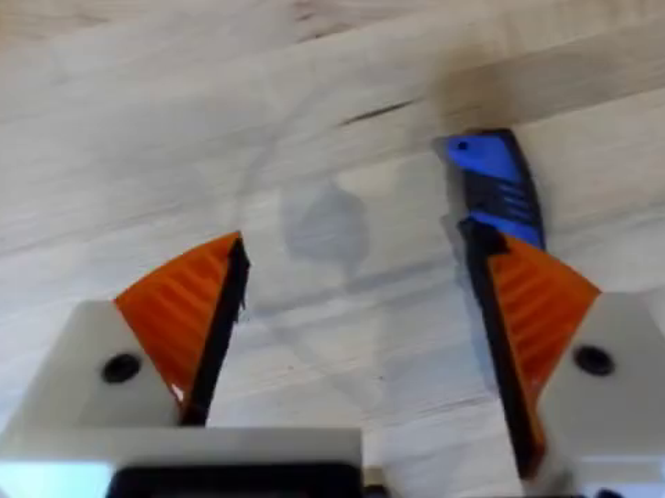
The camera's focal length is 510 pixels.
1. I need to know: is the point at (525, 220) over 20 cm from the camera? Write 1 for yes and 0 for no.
1
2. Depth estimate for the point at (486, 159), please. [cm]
33.4 cm.
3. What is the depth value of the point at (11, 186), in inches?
14.7 in.
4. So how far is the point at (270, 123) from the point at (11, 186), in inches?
7.7 in.
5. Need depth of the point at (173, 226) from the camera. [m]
0.376 m.
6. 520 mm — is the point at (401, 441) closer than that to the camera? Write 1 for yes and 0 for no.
1
